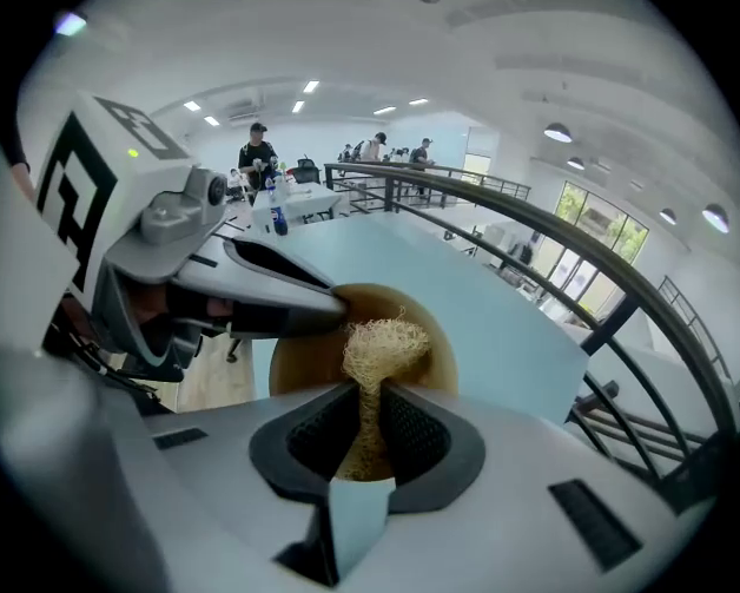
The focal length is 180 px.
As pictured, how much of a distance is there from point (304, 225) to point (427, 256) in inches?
26.55

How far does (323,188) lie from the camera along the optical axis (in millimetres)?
1845

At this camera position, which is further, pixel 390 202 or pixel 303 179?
pixel 303 179

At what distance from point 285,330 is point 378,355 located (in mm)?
56

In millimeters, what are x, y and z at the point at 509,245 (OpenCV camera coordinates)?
(5673, -2039, 5953)

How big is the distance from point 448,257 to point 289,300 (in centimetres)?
71.9

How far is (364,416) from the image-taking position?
104 mm

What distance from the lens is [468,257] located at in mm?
696

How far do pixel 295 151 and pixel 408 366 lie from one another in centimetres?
671.6

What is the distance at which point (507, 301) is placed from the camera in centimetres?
50.4

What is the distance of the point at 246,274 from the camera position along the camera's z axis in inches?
3.12

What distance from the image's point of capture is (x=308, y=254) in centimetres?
67.8

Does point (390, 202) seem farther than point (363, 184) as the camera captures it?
No

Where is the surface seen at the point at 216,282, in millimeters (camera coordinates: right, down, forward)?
(-68, -6, 64)

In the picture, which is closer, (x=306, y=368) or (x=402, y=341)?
(x=402, y=341)

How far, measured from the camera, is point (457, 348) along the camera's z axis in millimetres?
384

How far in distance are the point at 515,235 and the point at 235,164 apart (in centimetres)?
1061.2

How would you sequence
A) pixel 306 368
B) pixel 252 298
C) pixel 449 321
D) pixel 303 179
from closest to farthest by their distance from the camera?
pixel 252 298 → pixel 306 368 → pixel 449 321 → pixel 303 179

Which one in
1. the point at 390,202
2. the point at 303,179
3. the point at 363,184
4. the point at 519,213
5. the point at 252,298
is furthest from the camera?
the point at 363,184

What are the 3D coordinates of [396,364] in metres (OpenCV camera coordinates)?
(0.016, 0.042, 0.105)

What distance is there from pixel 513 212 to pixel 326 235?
2.656ft

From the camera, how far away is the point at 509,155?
356.9 cm

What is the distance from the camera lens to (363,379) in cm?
10.4
